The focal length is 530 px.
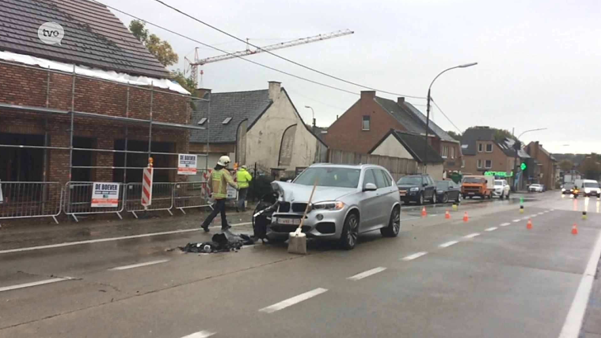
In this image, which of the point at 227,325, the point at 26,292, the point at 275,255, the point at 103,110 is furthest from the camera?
the point at 103,110

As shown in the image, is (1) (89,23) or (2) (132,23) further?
(2) (132,23)

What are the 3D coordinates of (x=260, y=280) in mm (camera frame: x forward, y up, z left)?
(7496, -1569, 558)

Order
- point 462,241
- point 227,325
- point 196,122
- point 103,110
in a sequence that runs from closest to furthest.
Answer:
1. point 227,325
2. point 462,241
3. point 103,110
4. point 196,122

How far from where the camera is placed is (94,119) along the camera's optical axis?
1534 centimetres

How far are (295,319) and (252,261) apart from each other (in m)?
3.36

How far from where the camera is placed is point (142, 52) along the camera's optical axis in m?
18.6

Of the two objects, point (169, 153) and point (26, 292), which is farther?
point (169, 153)

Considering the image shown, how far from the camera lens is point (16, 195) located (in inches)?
514

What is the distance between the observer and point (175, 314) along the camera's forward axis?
18.6 ft

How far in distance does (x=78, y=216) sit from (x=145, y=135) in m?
3.85

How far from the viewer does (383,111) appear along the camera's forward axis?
54686 mm

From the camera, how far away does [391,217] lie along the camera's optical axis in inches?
504

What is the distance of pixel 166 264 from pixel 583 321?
5.90 metres

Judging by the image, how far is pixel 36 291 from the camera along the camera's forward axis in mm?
6575

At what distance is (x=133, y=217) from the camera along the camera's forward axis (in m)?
15.2

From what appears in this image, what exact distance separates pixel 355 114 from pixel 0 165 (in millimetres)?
45549

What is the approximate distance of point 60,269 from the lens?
8.02 m

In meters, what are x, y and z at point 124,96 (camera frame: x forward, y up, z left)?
(16.16, 2.21, 5.35)

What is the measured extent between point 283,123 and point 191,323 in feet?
85.1

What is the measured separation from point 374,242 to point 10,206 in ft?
28.5

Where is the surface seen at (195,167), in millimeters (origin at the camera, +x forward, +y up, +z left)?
(17517, 52, 3446)

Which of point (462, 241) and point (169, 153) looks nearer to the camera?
point (462, 241)
